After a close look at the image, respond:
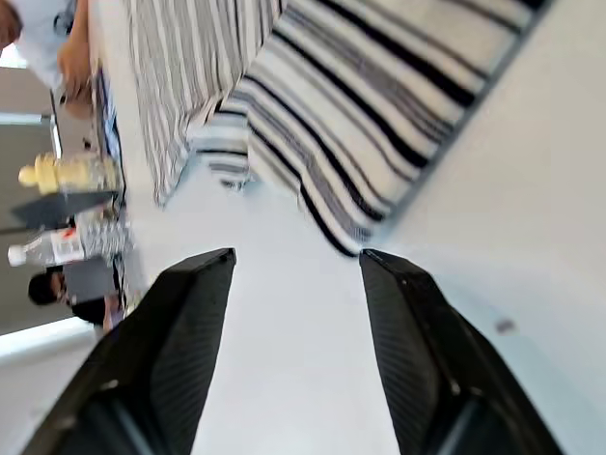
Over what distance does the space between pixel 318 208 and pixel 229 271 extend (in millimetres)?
49

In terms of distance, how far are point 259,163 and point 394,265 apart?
0.345ft

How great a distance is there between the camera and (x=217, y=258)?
0.09 meters

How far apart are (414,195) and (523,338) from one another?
53mm

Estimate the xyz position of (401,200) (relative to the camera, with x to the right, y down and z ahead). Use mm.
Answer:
(35, -9, 103)

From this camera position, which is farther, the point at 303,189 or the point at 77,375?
the point at 303,189

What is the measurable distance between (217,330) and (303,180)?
0.247ft

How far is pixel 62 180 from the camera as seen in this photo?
2.280ft

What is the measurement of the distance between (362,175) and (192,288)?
72 millimetres

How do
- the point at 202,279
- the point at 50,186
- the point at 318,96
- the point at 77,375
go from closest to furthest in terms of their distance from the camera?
1. the point at 77,375
2. the point at 202,279
3. the point at 318,96
4. the point at 50,186

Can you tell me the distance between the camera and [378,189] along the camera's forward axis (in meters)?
0.11

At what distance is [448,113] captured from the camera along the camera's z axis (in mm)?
90

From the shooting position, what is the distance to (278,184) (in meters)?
0.15

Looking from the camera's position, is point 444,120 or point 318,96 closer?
point 444,120

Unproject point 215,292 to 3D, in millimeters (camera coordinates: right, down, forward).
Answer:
(-25, 18, 82)

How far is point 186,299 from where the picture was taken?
6.4 cm

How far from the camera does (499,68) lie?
8.1 centimetres

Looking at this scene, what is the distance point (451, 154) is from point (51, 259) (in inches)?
31.80

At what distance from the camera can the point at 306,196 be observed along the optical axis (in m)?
0.13

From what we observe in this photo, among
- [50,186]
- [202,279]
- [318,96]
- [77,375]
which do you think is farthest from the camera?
[50,186]

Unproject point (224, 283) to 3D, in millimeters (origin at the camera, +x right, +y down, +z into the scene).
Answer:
(-25, 18, 90)

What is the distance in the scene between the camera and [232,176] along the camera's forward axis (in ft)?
0.64

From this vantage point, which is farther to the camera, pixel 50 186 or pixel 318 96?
pixel 50 186
